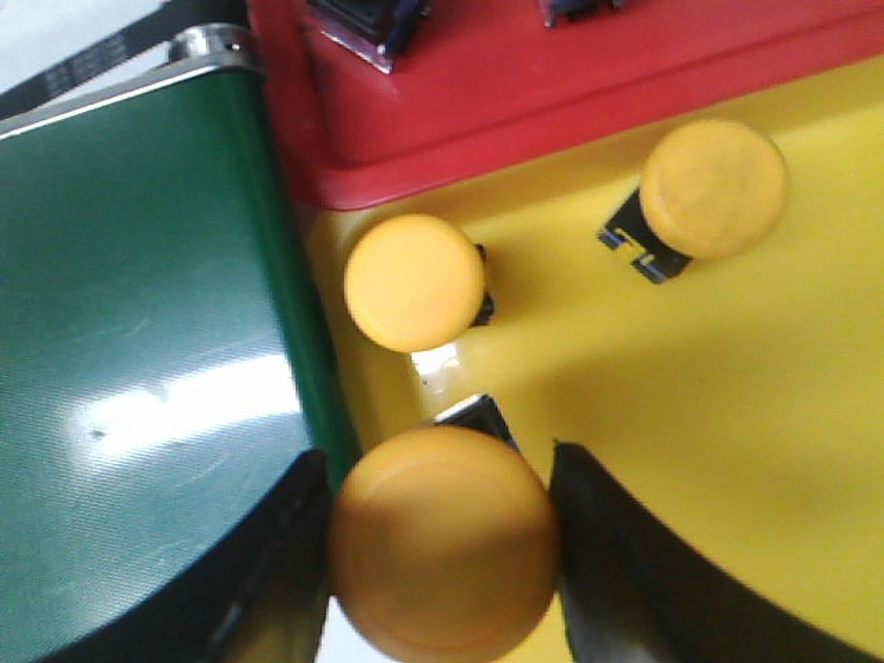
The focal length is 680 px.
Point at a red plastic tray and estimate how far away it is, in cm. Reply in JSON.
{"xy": [492, 90], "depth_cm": 25.9}
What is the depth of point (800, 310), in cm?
24.9
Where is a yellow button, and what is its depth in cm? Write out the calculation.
Pixel: (713, 189)
Endpoints: (640, 189), (788, 189)
Apparent size = 788 - 640 = 148 px
Actual size ~ 3.8 cm
Depth = focal length * actual size / apparent size = 680 * 3.8 / 148 = 17.5 cm
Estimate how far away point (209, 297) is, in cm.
19.5
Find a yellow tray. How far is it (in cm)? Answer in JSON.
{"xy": [723, 386], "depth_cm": 24.9}
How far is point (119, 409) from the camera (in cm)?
19.7
